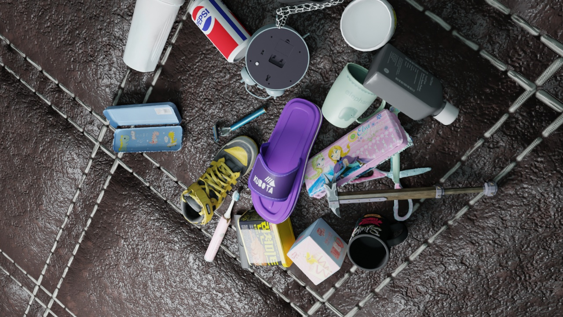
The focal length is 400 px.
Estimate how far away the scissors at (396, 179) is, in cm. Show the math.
Opposite edges: (356, 178), (406, 219)
Real size across the line of sight ≈ 13.3 cm
Size in the image = sqrt((406 - 356)^2 + (219 - 178)^2) = 65 px
Depth = focal length * real size / size in the image = 400 * 13.3 / 65 = 81.8 cm
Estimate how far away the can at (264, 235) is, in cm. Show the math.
Opposite edges: (237, 239), (295, 239)
Real size across the line of sight ≈ 13.4 cm
Size in the image = 295 - 237 = 58 px
Depth = focal length * real size / size in the image = 400 * 13.4 / 58 = 92.4 cm
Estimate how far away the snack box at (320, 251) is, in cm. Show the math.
Opposite edges: (301, 233), (337, 271)
Real size across the line of sight ≈ 11.5 cm
Size in the image = sqrt((337 - 301)^2 + (271 - 233)^2) = 52 px
Depth = focal length * real size / size in the image = 400 * 11.5 / 52 = 88.5 cm
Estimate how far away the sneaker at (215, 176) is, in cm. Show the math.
Opposite edges: (252, 138), (186, 219)
Real size across the line of sight ≈ 23.5 cm
Size in the image = sqrt((252 - 186)^2 + (219 - 138)^2) = 104 px
Depth = focal length * real size / size in the image = 400 * 23.5 / 104 = 90.4 cm
